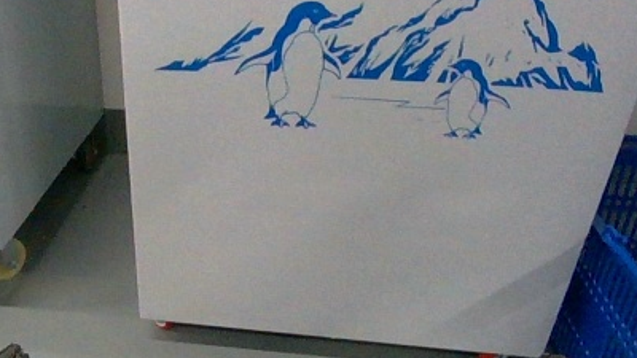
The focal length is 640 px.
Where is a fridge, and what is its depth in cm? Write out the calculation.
Pixel: (387, 48)
Edges: (126, 102), (634, 102)
Size in the image = 634 - 126 = 508 px
Actual size ≈ 50.3 cm
Depth = focal length × actual size / size in the image = 640 × 50.3 / 508 = 63.4 cm
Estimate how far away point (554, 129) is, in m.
0.628
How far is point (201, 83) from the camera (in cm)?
65.5
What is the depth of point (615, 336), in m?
0.694
